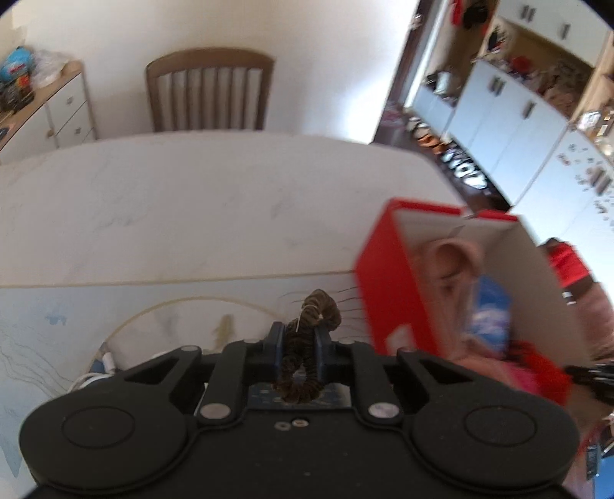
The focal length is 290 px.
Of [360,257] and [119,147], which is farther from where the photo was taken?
[119,147]

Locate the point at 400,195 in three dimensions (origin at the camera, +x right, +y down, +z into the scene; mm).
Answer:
(151, -103, 419)

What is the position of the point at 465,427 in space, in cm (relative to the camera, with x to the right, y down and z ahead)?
(3.6, 3.7, 4.9)

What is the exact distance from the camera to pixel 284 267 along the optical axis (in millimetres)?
305

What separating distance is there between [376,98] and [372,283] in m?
1.124

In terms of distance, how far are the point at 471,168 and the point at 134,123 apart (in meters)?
2.297

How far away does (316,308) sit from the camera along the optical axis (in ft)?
0.466

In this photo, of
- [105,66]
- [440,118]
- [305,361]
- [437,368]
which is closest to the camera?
[437,368]

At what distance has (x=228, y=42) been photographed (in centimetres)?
76.9

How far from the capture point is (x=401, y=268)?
0.211m

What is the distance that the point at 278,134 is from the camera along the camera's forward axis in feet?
1.514

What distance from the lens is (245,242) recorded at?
31.6 cm

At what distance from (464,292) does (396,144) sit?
2.179 meters

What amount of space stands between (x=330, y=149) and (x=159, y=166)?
0.918 feet

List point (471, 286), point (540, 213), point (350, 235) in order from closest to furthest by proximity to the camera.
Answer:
point (471, 286) < point (350, 235) < point (540, 213)

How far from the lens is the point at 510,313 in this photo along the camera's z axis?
29.1 centimetres

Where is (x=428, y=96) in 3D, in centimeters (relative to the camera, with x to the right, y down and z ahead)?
(121.5, -161.0, 224.7)

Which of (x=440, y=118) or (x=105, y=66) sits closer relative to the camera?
(x=105, y=66)

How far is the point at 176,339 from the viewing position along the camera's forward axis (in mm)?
238

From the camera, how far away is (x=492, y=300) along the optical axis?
9.61 inches

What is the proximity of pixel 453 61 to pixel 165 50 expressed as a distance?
2.637 m

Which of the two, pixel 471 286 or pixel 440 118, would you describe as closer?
pixel 471 286

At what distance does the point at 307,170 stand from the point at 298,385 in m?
0.344
